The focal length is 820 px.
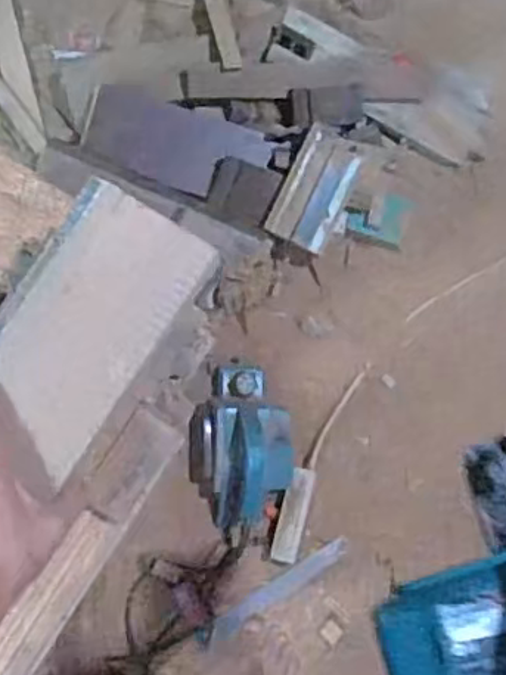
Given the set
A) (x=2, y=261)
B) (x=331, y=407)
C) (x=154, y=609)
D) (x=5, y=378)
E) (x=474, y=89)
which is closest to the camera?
(x=5, y=378)

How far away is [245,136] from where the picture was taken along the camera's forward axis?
4.933ft

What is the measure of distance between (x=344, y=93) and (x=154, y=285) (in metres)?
1.045

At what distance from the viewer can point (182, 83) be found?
60.15 inches

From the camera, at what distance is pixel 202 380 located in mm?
1416

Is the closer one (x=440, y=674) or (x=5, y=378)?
(x=440, y=674)

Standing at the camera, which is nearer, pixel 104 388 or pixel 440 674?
pixel 440 674

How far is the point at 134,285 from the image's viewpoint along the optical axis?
596 millimetres

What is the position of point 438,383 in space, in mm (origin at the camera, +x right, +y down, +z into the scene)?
(353, 89, 1560)

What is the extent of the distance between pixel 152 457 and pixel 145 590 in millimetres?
716

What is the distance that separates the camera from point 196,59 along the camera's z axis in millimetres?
1538

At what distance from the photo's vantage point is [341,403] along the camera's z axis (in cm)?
145.4

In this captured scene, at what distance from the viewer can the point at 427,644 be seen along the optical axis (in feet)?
1.721

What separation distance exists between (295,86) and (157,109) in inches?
10.18

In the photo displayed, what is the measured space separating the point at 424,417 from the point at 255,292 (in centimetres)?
40.0

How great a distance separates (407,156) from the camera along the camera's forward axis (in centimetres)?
154.7

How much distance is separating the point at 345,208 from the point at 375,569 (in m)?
0.648

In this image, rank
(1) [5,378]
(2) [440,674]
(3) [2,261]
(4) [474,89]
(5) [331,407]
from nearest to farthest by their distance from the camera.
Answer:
1. (2) [440,674]
2. (1) [5,378]
3. (3) [2,261]
4. (5) [331,407]
5. (4) [474,89]

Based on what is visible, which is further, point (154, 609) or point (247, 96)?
point (247, 96)

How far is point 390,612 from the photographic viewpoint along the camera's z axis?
1.769ft

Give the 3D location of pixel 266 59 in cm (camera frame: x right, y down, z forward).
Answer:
(2.4, -50.9, 151.1)

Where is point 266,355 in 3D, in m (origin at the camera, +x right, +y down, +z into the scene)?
(0.023, 0.033, 1.447)

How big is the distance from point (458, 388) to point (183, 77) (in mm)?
782
